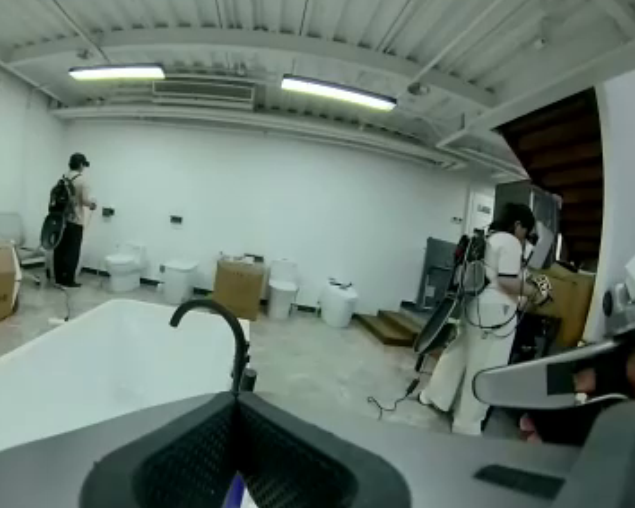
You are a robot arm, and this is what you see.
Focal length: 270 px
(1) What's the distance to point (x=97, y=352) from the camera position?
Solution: roughly 0.87 metres
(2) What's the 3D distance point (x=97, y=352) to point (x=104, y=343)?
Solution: roughly 0.07 metres
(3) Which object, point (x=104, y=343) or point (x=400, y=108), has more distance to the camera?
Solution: point (x=400, y=108)
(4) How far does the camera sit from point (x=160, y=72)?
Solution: roughly 2.16 metres
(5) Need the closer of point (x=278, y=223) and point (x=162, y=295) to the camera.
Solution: point (x=162, y=295)
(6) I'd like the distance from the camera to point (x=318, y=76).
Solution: roughly 2.85 metres
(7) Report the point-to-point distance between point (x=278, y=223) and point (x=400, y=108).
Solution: roughly 2.21 metres
